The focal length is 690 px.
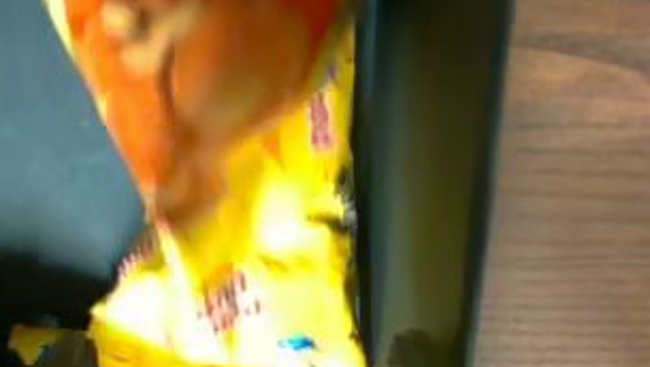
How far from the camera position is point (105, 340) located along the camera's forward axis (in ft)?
0.50

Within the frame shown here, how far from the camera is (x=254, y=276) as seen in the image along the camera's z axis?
0.14 metres

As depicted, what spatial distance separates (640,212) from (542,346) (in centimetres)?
4.2

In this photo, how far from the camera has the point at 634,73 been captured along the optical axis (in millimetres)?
163

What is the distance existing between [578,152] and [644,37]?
0.03 meters

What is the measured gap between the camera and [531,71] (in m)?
0.16

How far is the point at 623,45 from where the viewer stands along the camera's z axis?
6.32 inches

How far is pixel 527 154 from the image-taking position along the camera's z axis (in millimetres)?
169

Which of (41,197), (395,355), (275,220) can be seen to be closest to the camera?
(395,355)

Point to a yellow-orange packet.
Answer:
(212, 50)

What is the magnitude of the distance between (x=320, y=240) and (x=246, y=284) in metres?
0.02

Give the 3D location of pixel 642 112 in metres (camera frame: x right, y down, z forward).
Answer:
(0.072, -0.017, 0.167)

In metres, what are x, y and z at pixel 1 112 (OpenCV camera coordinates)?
(-0.073, -0.016, 0.148)

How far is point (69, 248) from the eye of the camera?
16.3 cm

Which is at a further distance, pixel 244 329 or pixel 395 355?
pixel 244 329

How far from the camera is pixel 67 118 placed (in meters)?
0.15

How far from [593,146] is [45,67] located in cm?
12.7

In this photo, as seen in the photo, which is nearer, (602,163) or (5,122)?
(5,122)
